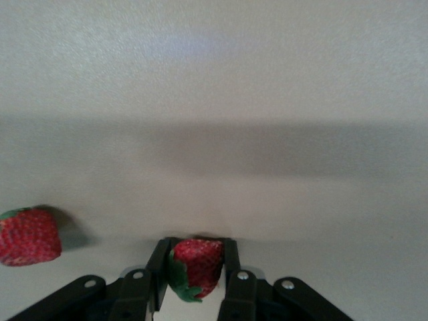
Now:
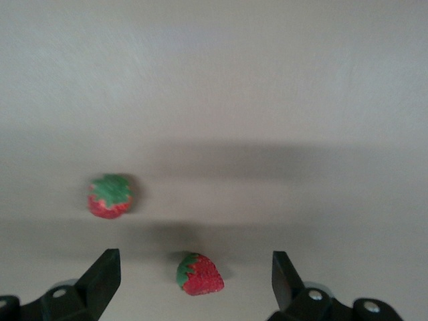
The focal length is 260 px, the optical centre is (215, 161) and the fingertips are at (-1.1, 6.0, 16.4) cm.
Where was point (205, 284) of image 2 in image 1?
[14, 249]
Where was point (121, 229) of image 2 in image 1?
out of view
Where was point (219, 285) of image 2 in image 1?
[47, 251]
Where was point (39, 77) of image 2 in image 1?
out of view
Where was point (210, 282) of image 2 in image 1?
[22, 246]
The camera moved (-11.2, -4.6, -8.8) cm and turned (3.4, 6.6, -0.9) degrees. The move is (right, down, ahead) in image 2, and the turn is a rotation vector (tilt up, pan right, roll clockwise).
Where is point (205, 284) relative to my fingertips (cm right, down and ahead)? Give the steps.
In image 1: (14, 249)
Lens distortion: small
Corrected for the turn = (14, 249) rotated by (-3.4, -6.6, 0.9) degrees = (-46, 273)
Disparity in x = -46 − 205 = -251 px
Pixels from centre = -46 − 215 = -261 px
Depth = (focal length × move right − pixels from centre × move ahead) ÷ disparity = (260 × (-11.2) − (-261) × (-8.8)) ÷ (-251) = (-2912 − 2296.8) ÷ (-251) = -5208.8 ÷ (-251) = 20.8 cm
Right of the camera = (x − centre x) × depth ÷ focal length = (205 − 215) × 20.8 ÷ 260 = -0.8 cm
Down from the camera = (y − centre y) × depth ÷ focal length = (284 − 161) × 20.8 ÷ 260 = 9.8 cm
From the fingertips = (right, down, depth) − fingertips = (-0.8, 9.8, 20.8) − (-1.1, 6.0, 16.4) = (0.3, 3.8, 4.4) cm
Is that point where the fingertips would close? no
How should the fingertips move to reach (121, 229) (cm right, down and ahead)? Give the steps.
In image 1: out of view, so can't triangulate
Depth by eye ≈ 21.9 cm
Right of the camera = (x − centre x) × depth ÷ focal length = (121 − 215) × 21.9 ÷ 260 = -7.9 cm
Down from the camera = (y − centre y) × depth ÷ focal length = (229 − 161) × 21.9 ÷ 260 = 5.7 cm
From the fingertips = (right, down, depth) − fingertips = (-7.9, 5.7, 21.9) − (-1.1, 6.0, 16.4) = (-6.8, -0.3, 5.5) cm
Is that point where the fingertips would close? no
